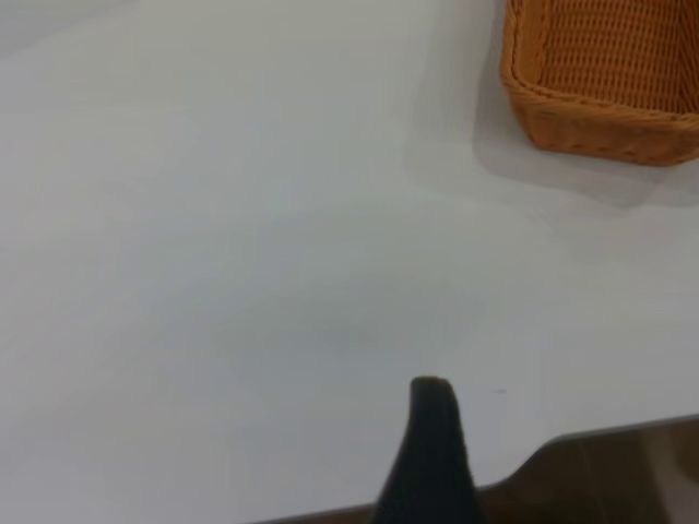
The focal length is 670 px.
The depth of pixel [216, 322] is 0.512 metres.
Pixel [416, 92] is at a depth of 0.611 metres.
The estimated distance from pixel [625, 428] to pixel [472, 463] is 0.109 metres.
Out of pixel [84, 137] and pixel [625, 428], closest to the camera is pixel [625, 428].
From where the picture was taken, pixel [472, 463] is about 0.459 metres away.
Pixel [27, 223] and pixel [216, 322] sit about 0.187 metres from each other.
